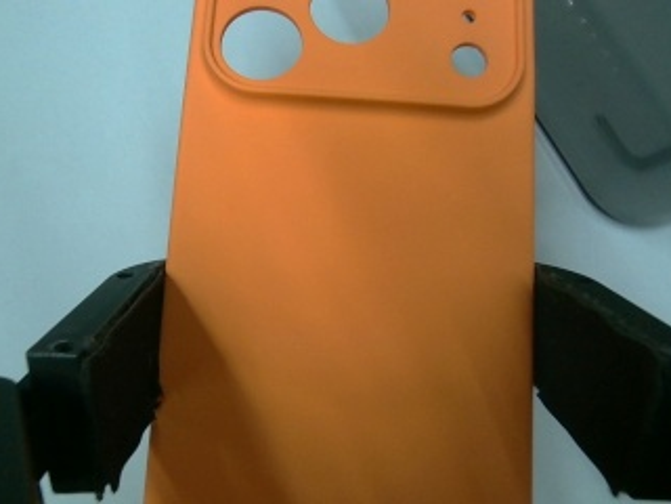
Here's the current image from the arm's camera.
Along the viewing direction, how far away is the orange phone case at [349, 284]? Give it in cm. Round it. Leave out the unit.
8
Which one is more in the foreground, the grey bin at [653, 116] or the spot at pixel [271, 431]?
spot at pixel [271, 431]
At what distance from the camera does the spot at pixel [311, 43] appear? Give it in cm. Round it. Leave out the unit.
8
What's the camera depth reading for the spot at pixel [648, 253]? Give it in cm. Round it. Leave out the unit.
15
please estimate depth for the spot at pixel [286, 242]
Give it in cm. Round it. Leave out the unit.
8
